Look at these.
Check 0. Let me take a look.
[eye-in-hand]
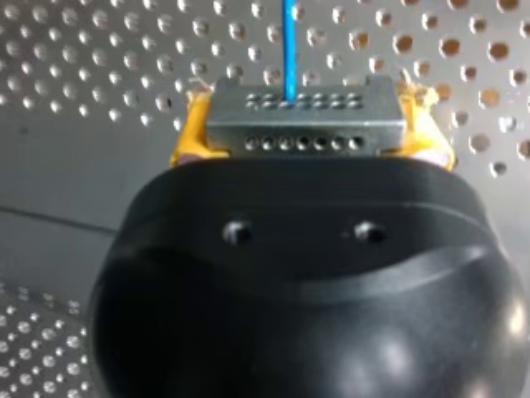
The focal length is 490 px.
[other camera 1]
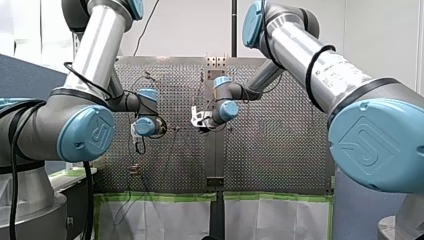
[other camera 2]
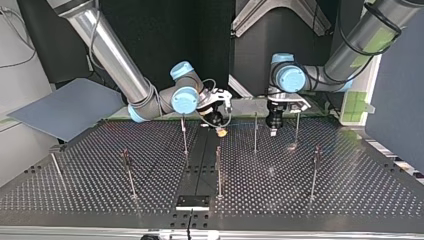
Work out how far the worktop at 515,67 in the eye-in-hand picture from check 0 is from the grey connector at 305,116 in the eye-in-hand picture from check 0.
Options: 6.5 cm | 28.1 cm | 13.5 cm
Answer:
13.5 cm
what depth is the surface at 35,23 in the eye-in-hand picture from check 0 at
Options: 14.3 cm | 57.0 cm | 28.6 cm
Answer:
28.6 cm
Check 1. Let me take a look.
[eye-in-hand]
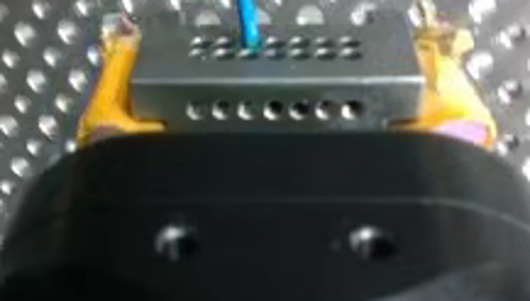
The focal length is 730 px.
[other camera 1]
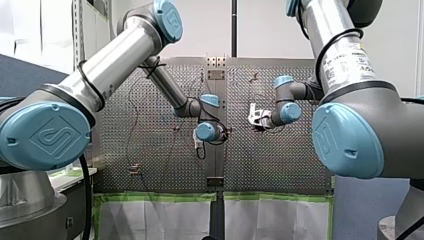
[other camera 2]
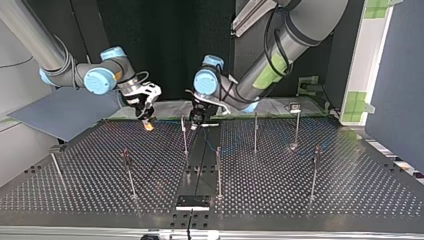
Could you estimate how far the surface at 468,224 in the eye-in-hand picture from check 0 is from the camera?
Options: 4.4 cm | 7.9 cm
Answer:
7.9 cm
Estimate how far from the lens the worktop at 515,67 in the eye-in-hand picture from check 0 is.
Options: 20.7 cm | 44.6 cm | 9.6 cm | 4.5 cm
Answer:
20.7 cm
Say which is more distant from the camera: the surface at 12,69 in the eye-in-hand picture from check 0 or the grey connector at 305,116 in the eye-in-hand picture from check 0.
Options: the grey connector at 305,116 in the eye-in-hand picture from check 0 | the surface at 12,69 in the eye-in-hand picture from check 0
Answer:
the surface at 12,69 in the eye-in-hand picture from check 0
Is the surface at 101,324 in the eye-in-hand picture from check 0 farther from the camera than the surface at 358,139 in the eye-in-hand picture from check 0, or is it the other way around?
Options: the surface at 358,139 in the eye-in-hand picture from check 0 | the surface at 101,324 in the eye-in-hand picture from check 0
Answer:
the surface at 358,139 in the eye-in-hand picture from check 0
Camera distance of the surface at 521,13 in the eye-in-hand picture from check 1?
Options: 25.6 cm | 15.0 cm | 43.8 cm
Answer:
25.6 cm
